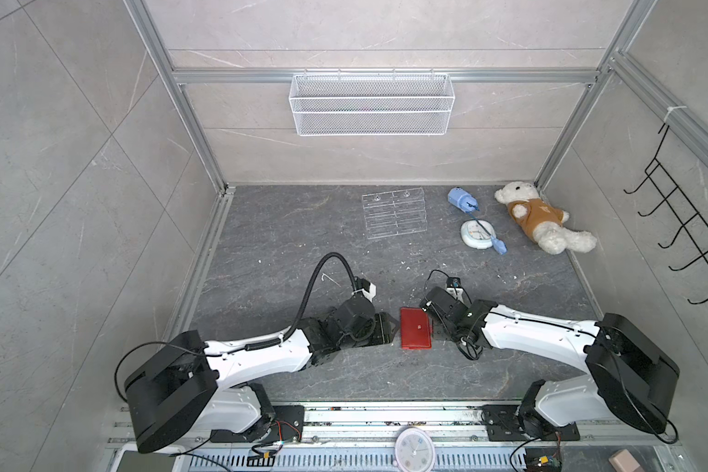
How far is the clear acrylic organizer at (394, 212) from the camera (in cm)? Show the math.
Real size ≈ 14.9 cm
Edge pixels: (391, 189), (397, 234)
Size in pixels = √((397 − 391)² + (234 − 189)²) = 45 px
Focal length ≈ 340 px
Distance = focal length × real size / size in pixels = 340 × 14.9 / 45 = 112.6 cm
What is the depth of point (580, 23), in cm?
85.1
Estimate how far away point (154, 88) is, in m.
0.896
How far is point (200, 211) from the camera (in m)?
1.172
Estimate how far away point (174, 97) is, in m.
0.958
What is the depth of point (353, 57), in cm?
91.1
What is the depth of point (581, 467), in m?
0.703
